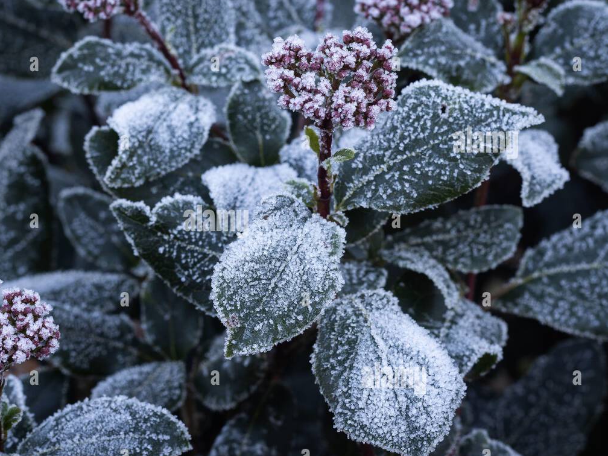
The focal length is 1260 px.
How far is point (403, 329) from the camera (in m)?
0.424
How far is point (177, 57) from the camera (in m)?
0.502
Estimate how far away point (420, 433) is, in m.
0.403
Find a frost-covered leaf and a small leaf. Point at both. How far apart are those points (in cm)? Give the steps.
Frost-covered leaf: pixel (427, 149), depth ~ 42.4 cm
Small leaf: pixel (102, 443), depth ~ 43.7 cm
Offset across the image ~ 15.0 cm
Depth offset = 43.7 - 42.4 = 1.3 cm
Straight-line distance = sqrt(offset across the image**2 + depth offset**2) = sqrt(15.0**2 + 1.3**2) = 15.1 cm
